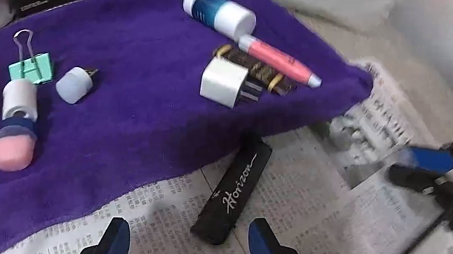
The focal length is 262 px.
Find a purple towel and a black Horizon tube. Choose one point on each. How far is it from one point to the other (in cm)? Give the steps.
Purple towel: pixel (129, 125), depth ≈ 18.6 cm
Black Horizon tube: pixel (235, 191), depth ≈ 15.7 cm
Gap across the image ≈ 8.3 cm
Depth gap = 18.6 - 15.7 = 2.9 cm
Straight-line distance = √(gap across the image² + depth gap²) = √(8.3² + 2.9²) = 8.8 cm
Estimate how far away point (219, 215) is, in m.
0.148
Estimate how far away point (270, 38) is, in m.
0.257
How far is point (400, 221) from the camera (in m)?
0.157
